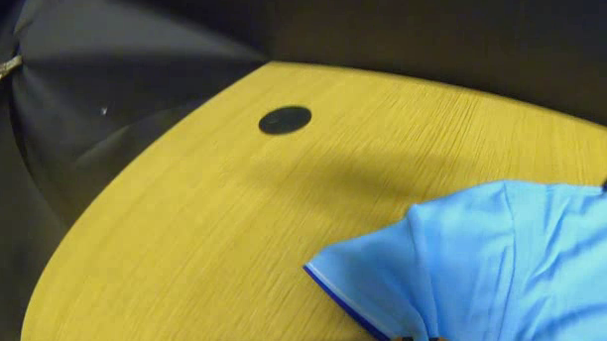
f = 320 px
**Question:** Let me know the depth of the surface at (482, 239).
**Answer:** ~17.5 centimeters

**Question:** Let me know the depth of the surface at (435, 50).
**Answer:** ~28.5 centimeters

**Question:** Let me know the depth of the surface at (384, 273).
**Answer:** ~17.1 centimeters

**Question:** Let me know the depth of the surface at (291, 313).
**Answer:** ~17.1 centimeters

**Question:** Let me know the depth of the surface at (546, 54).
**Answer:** ~20.9 centimeters

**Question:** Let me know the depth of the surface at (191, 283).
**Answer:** ~20.2 centimeters

